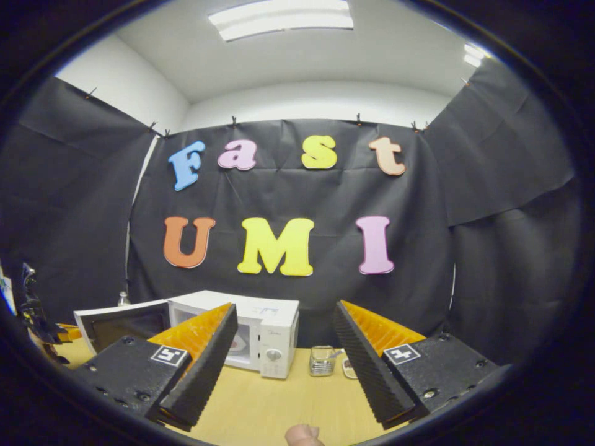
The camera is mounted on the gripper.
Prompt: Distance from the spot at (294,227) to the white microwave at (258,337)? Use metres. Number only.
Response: 0.606

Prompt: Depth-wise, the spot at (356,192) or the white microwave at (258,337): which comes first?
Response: white microwave at (258,337)

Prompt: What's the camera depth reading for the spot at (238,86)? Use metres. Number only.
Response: 1.736

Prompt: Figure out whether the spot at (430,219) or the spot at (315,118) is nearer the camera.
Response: spot at (430,219)

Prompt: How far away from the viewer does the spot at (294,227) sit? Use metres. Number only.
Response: 0.964

